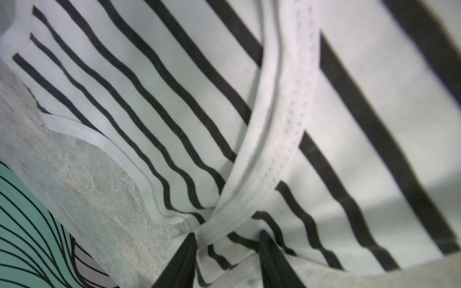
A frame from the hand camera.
Prompt: Depth to the striped cloth @ (164, 69), please.
A. 0.148 meters
B. 0.480 meters
C. 0.267 meters
D. 0.082 meters
Response: D.

Prompt: From the wrist cam's point of view, where is the striped cloth @ (164, 69) relative to the gripper's aim, horizontally and vertically?
A. right: 0.031 meters; down: 0.084 meters
B. left: 0.031 meters; up: 0.084 meters
C. left: 0.031 meters; down: 0.084 meters
D. right: 0.031 meters; up: 0.084 meters
Response: B.

